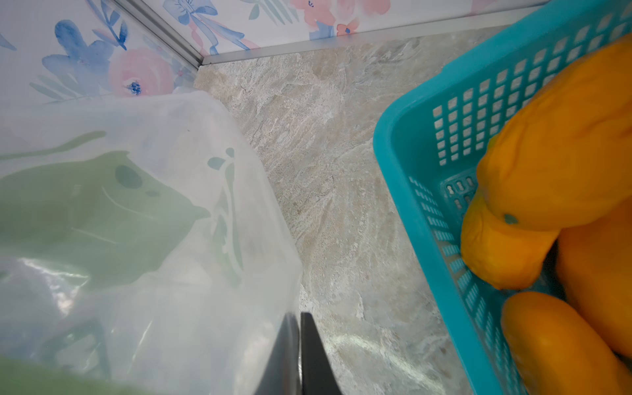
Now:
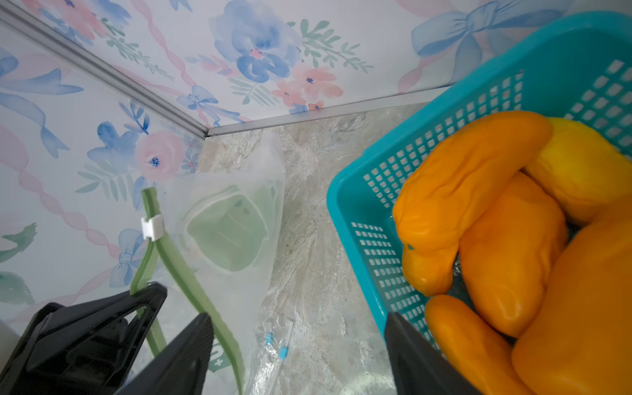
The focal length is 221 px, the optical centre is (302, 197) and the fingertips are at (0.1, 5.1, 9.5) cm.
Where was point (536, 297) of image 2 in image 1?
out of view
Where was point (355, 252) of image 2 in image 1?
[418, 218]
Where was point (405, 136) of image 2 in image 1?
[518, 46]
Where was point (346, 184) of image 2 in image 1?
[407, 116]
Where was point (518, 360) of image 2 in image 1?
out of view
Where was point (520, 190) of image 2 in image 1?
out of view
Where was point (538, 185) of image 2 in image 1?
out of view
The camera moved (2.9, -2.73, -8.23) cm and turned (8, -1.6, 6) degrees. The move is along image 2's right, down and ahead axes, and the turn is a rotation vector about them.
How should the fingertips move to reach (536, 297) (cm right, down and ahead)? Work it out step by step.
Same point in image 1: out of view, so can't triangulate
Depth by eye ≈ 18.1 cm
Right of the camera ≈ 19.2 cm
Down from the camera ≈ 7.6 cm
Offset = (right, down, depth) − fingertips = (19.2, 7.6, 18.1) − (0.1, 5.1, 9.5) = (19.1, 2.5, 8.6) cm
Between the fingers? no
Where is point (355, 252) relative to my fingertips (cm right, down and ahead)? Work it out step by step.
Same point in image 1: (418, 218)
Lens distortion: small
Corrected for the turn = (418, 218) rotated by (-8, 1.6, -6) degrees = (432, 237)
Parallax in x = 432 − 355 = 77 px
Pixels from centre = 432 − 302 = 130 px
Depth = (focal length × move right − pixels from centre × move ahead) / parallax = (221 × 2.9 − 130 × (-8.23)) / 77 = (640.9 − (-1069.9)) / 77 = 1710.8 / 77 = 22.2 cm
Right of the camera ≈ 5.3 cm
Down from the camera ≈ 5.2 cm
Offset = (right, down, depth) − fingertips = (5.3, 5.2, 22.2) − (0.1, 5.1, 9.5) = (5.2, 0.1, 12.7) cm
Between the fingers? no
